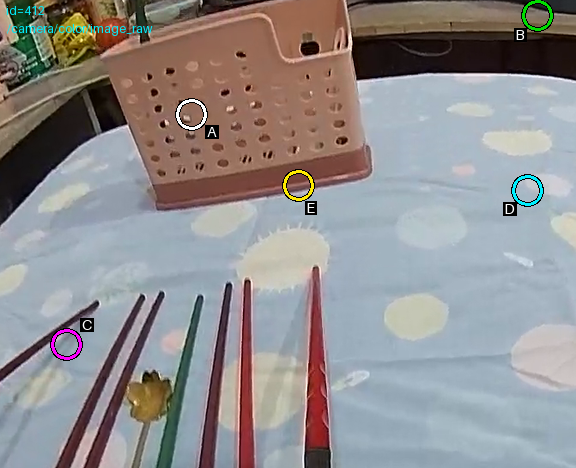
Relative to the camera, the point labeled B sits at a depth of 31 inches.
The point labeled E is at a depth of 17 inches.
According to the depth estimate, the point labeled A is 16 inches from the camera.
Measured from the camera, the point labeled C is 13 inches away.
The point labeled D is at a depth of 14 inches.
